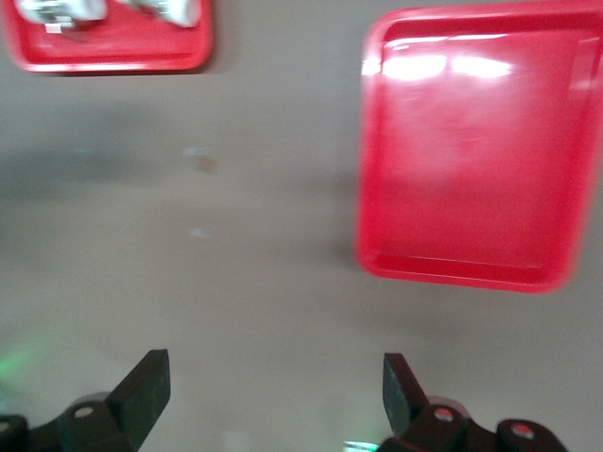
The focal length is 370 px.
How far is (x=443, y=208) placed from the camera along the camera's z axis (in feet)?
1.602

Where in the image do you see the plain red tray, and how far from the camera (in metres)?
(471, 147), 0.458 metres

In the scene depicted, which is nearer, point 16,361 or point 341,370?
point 341,370

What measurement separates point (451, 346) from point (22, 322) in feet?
2.801

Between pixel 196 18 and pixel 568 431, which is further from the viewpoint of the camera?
pixel 568 431

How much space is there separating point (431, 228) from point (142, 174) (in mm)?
454

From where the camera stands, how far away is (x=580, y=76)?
1.335 feet

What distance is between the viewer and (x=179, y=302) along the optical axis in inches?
25.47

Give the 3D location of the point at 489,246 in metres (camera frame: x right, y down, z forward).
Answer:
(0.249, 0.025, 0.488)

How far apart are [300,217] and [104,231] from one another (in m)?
0.363

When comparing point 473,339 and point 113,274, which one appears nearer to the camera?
point 473,339

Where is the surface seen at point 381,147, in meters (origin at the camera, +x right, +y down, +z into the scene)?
(0.102, -0.106, 0.483)

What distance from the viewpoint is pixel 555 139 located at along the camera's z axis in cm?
43.3

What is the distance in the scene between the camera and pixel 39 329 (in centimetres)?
76.3

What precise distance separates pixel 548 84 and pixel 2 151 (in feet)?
2.811

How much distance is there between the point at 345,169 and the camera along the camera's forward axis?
50.7 cm

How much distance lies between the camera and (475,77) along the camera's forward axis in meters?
0.435

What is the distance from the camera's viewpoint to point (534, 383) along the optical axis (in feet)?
1.732
